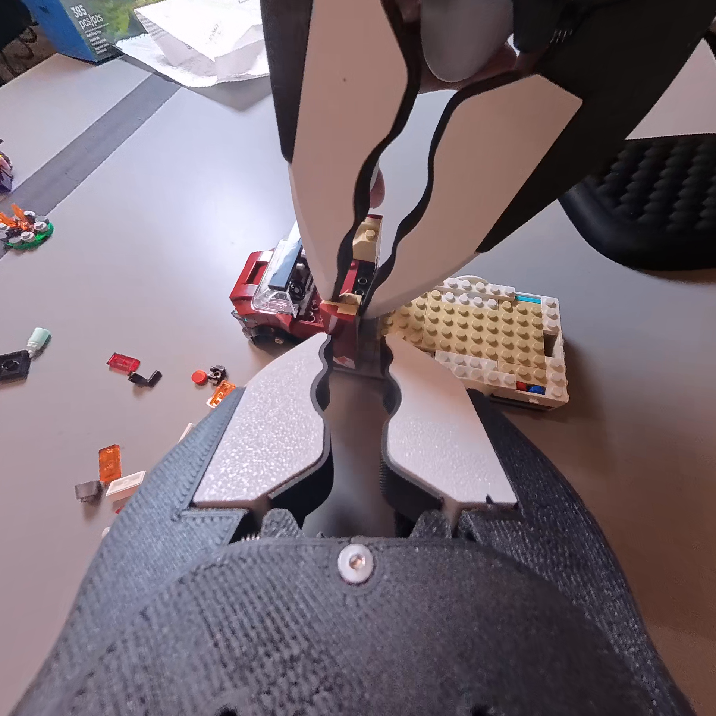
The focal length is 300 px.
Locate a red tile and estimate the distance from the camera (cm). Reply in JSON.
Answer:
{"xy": [123, 362], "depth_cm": 17.7}

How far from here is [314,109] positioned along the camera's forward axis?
0.082 m

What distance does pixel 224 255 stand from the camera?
21.8 centimetres

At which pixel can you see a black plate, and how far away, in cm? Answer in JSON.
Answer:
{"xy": [13, 364], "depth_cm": 17.5}

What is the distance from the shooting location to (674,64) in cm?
6.2

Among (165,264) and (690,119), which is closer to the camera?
(165,264)

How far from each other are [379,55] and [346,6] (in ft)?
0.036

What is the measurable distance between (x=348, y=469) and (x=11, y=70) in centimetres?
246.8

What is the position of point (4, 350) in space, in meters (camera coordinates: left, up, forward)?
(0.215, 0.004, 0.183)

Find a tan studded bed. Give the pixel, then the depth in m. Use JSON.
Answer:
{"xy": [476, 329], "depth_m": 0.166}

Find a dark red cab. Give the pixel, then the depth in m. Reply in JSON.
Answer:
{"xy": [279, 306], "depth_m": 0.149}

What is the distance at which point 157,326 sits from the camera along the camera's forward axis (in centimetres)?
19.1

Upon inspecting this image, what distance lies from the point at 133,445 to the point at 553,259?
0.288 meters

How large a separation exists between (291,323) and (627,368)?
0.195 m

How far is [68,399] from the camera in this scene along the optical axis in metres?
0.169

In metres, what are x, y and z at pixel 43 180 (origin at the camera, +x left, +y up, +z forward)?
(0.268, 0.152, 0.256)

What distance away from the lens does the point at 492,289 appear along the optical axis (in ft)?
0.564

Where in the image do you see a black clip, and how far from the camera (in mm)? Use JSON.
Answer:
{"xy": [144, 376], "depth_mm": 176}

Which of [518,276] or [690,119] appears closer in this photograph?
[518,276]

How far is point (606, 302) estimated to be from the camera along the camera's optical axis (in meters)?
0.198

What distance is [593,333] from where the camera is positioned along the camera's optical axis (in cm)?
18.7

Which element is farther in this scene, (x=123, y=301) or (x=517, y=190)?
(x=123, y=301)
